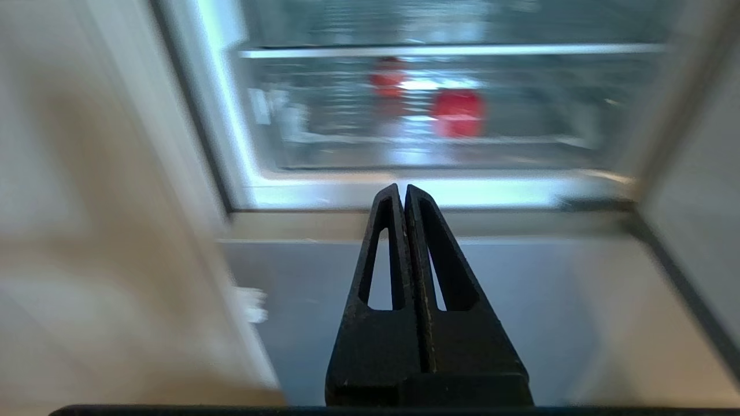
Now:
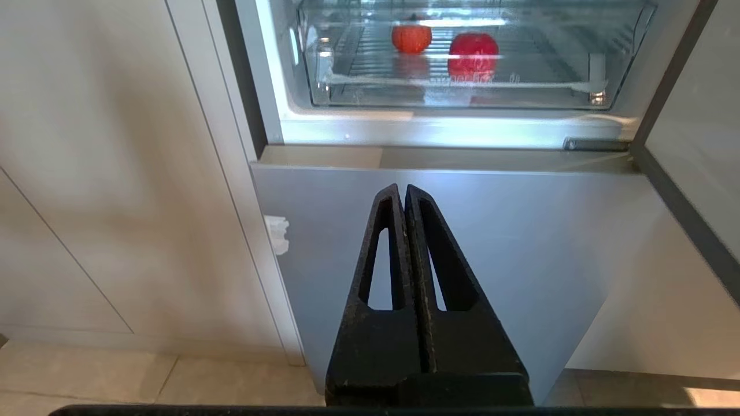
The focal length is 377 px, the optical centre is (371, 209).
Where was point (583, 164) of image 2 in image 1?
[579, 224]
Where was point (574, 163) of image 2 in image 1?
[570, 224]
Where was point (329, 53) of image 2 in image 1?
[300, 109]
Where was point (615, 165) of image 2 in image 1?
[612, 224]
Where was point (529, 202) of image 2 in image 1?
[523, 266]
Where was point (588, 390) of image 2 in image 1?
out of view
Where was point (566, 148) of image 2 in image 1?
[562, 208]
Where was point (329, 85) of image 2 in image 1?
[302, 145]
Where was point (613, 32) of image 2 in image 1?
[605, 84]
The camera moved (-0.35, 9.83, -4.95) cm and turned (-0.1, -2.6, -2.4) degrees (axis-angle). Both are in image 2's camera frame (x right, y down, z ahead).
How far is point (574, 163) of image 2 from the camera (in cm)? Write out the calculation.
Match in image 1: (570, 224)
Lens distortion: small
Without the rotation = (570, 224) rotated by (0.1, 2.6, 2.4) degrees = (592, 233)
Disparity in y = 233 − 163 = 70 px
Pixels from centre = 233 − 209 = 24 px
Depth = (focal length × move down − pixels from centre × move ahead) / disparity = (377 × 9.83 − 24 × (-4.95)) / 70 = (3705.91 − (-118.8)) / 70 = 3824.71 / 70 = 54.6 cm
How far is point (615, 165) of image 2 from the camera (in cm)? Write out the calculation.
Match in image 1: (612, 224)
Lens distortion: small
Without the rotation = (612, 224) rotated by (0.1, 2.6, 2.4) degrees = (636, 235)
Disparity in y = 235 − 165 = 70 px
Pixels from centre = 235 − 209 = 26 px
Depth = (focal length × move down − pixels from centre × move ahead) / disparity = (377 × 9.83 − 26 × (-4.95)) / 70 = (3705.91 − (-128.7)) / 70 = 3834.61 / 70 = 54.8 cm
